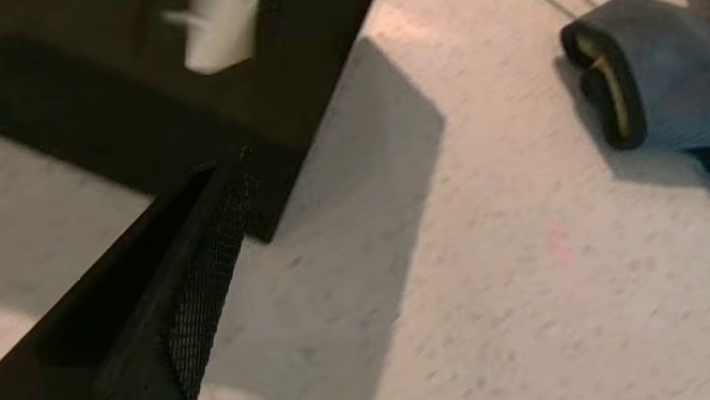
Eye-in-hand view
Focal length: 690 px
does the camera sit more than 10 in from the spot at pixel <20, 250>
Yes or no?
no
What's the range from the camera to the spot at pixel <136, 323>?
Maybe 3.2 in.
Depth check: which is nearer the camera, the spot at pixel <133, 78> or the spot at pixel <527, 348>?
The spot at pixel <133, 78>, by the look of it.
What's the z-distance of the small tag at pixel <220, 19> from the camera?
Around 5.8 in.
Out of the spot at pixel <624, 326> and the spot at pixel <406, 350>, which is closer in?
The spot at pixel <406, 350> is closer.
How far does the spot at pixel <576, 181> lie from the point of view of this shot?
Depth: 10.9 in.
